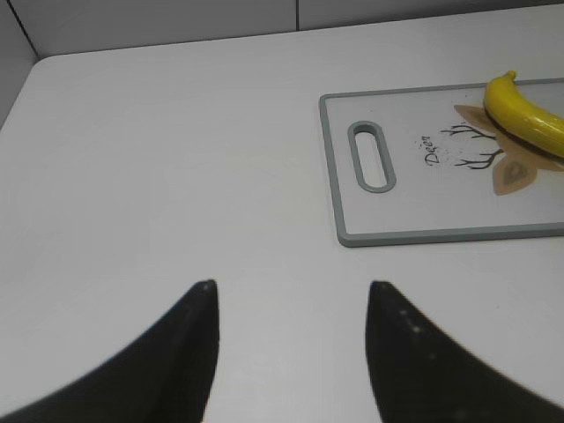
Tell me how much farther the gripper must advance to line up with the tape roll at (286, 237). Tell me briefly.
The camera can't see the tape roll from here.
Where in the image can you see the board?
(335, 176)
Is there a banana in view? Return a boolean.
true
